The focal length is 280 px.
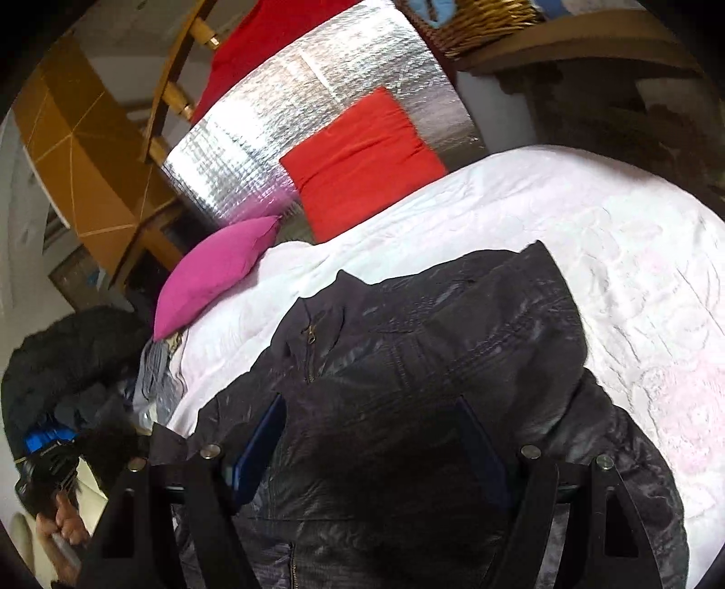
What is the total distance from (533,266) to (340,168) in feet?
2.03

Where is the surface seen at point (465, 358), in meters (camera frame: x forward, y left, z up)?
(0.196, -0.072, -0.029)

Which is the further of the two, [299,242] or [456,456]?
[299,242]

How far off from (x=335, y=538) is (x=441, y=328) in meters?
0.19

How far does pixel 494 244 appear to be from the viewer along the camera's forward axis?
302mm

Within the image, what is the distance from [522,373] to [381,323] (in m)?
0.16

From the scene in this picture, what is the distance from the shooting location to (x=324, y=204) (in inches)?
26.64

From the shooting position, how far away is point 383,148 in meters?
0.60

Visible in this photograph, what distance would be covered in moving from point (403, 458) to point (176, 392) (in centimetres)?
72.2

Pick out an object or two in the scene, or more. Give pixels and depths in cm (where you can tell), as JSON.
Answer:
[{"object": "magenta pillow", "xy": [212, 272], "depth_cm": 54.4}, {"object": "silver foil panel", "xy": [281, 114], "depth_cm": 65.5}, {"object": "red cushion", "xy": [363, 162], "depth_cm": 62.6}, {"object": "wicker basket", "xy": [476, 23]}, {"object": "pale pink bed cover", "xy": [612, 253]}, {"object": "large black jacket", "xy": [452, 363], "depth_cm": 20.1}]

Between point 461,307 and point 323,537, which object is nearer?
point 323,537

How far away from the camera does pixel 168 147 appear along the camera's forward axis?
73.4cm

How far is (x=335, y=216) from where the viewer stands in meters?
0.66

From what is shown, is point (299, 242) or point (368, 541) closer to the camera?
point (368, 541)

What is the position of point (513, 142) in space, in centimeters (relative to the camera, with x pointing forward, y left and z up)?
(67.1, -46.8, 56.7)

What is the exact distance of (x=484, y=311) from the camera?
0.21 metres

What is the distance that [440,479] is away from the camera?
15.0 centimetres

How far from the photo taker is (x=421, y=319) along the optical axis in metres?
0.26
